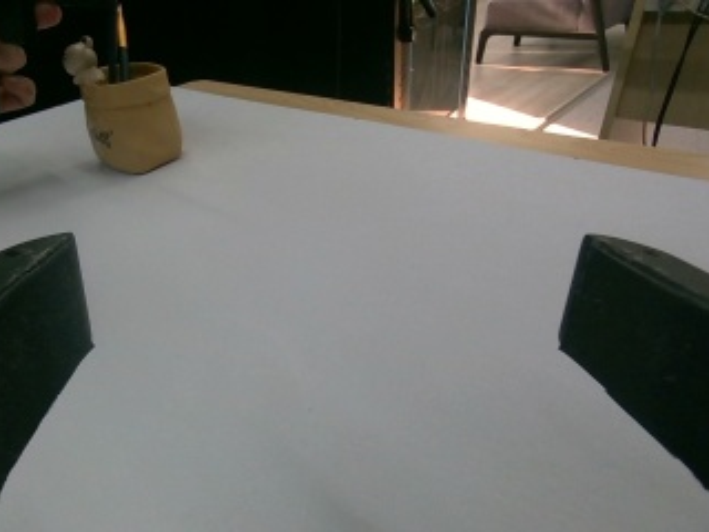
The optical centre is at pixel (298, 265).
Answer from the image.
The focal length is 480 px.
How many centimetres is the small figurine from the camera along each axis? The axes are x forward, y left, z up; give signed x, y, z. (39.0, 17.5, 15.9)
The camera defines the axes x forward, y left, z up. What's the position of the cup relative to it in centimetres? (39.2, 13.4, 11.1)
